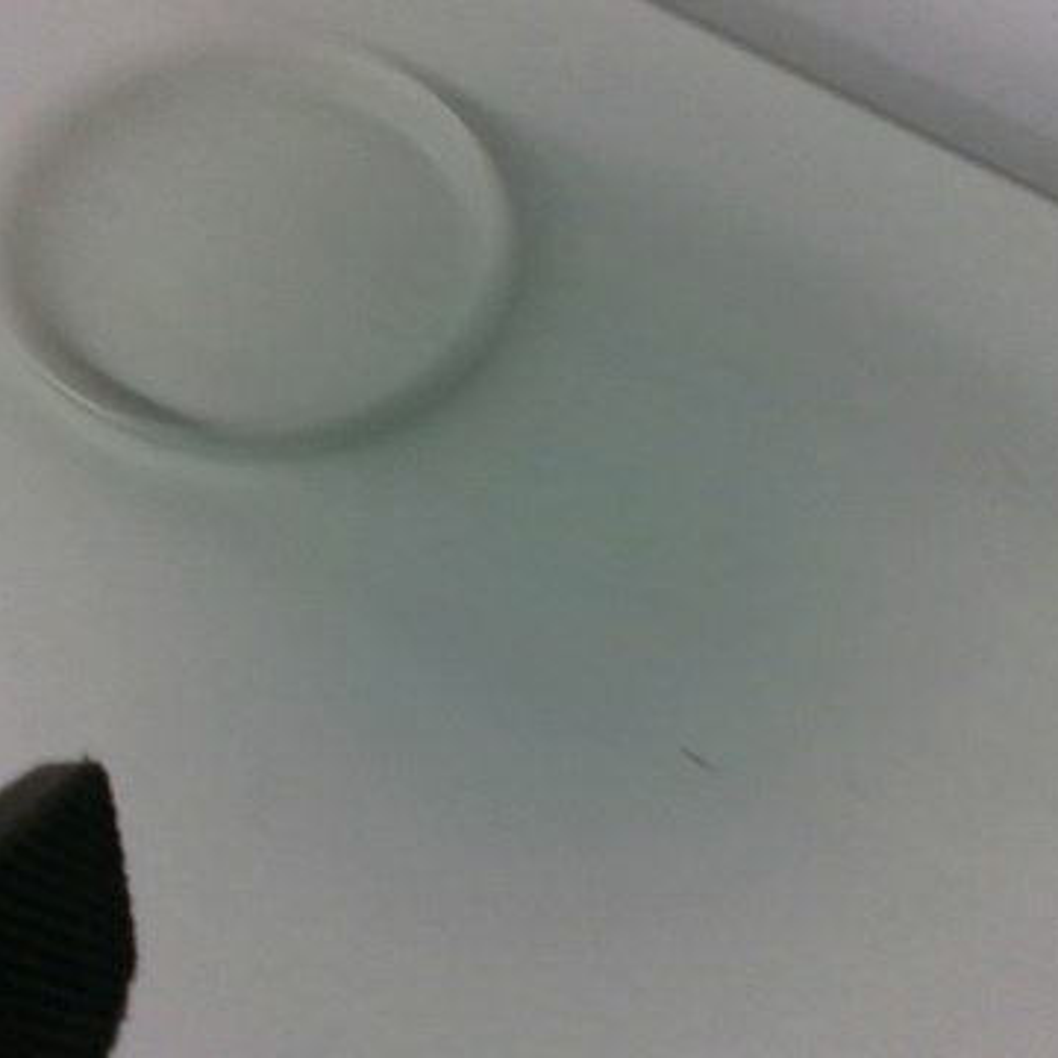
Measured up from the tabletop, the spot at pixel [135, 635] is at 0.000 metres.
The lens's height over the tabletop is 0.430 metres.
